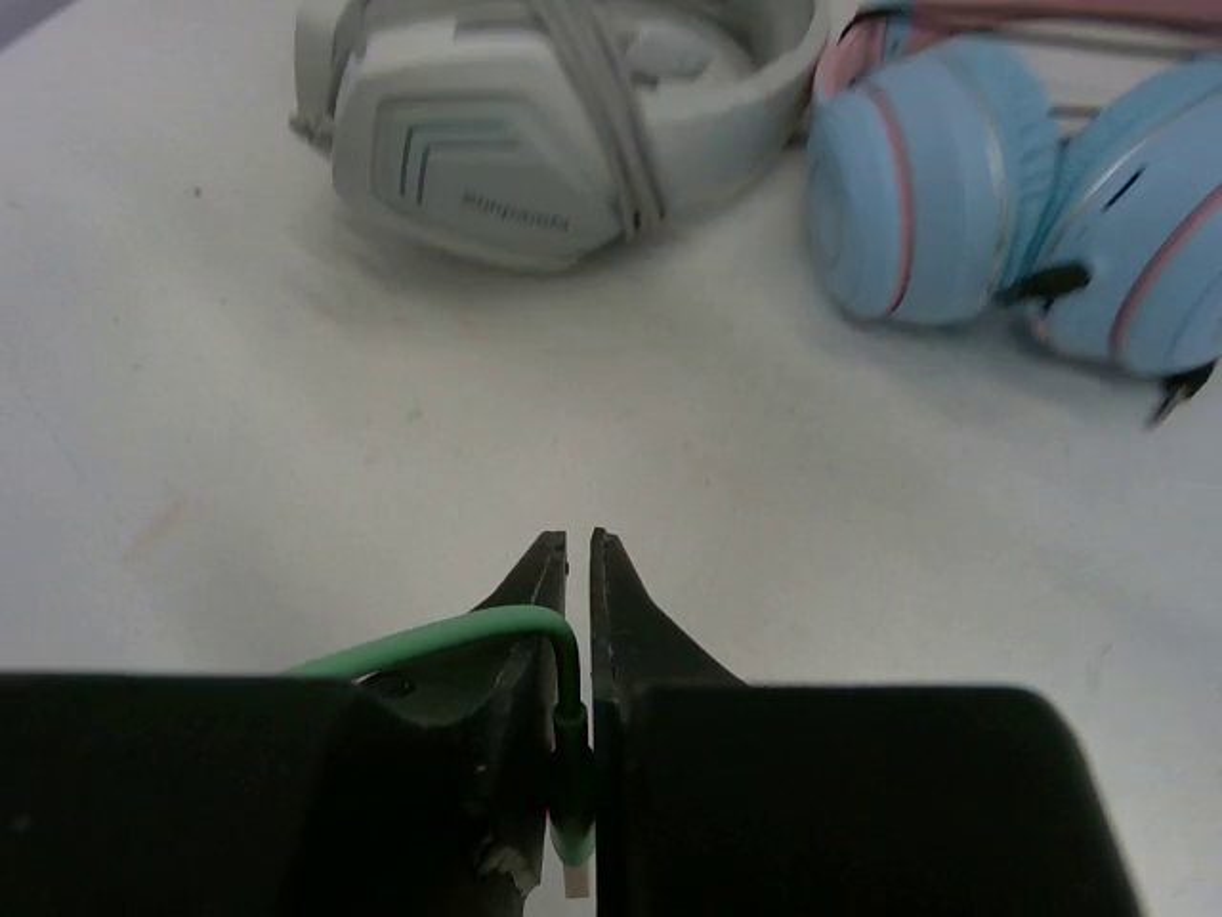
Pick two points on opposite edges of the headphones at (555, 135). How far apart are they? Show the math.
Real size ≈ 17.7 cm
Endpoints: (300, 135), (791, 135)
Size in the image = 791 - 300 = 491 px
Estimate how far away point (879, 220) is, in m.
0.208
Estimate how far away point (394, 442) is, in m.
0.282
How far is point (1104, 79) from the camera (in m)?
0.285
